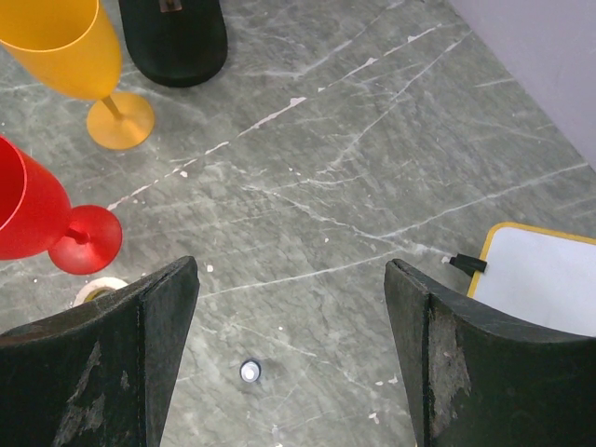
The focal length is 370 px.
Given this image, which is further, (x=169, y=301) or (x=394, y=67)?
(x=394, y=67)

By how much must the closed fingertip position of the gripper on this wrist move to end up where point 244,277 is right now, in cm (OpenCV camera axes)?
(-6.2, 4.4, 24.3)

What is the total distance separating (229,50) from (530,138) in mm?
409

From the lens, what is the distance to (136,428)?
0.303ft

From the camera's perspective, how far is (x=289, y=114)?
44.9cm

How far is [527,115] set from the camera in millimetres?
491

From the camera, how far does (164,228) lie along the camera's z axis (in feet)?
1.300

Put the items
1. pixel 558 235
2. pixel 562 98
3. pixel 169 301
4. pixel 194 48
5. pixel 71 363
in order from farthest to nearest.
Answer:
pixel 562 98
pixel 194 48
pixel 558 235
pixel 169 301
pixel 71 363

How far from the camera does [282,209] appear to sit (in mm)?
417

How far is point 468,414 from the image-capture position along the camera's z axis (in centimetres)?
7.8

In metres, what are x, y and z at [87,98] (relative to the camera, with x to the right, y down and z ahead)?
(-0.194, -0.109, 0.323)

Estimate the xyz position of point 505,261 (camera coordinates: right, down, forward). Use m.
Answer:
(0.214, 0.043, 0.388)

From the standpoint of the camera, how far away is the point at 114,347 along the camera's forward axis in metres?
0.080

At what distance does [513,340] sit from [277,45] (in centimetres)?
48.5

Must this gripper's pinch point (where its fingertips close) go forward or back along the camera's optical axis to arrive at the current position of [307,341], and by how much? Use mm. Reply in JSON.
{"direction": "forward", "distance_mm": 234}

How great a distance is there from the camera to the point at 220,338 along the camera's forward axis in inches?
14.73

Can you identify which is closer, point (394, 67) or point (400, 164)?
point (400, 164)

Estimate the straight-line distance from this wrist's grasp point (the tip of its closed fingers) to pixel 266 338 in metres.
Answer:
0.256

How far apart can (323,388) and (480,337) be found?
0.335m

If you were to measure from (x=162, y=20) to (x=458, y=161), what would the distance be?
406mm

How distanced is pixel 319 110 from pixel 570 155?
13.35 inches

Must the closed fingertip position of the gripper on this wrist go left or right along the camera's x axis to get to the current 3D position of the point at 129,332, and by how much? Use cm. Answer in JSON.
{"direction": "left", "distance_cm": 3.9}

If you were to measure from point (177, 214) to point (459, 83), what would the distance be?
0.402m

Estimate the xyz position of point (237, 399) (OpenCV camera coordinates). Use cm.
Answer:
(-6.7, 17.8, 36.1)

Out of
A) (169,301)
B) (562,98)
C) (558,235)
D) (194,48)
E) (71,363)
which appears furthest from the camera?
(562,98)

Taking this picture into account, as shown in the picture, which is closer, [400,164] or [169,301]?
[169,301]

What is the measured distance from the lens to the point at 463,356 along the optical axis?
0.080m
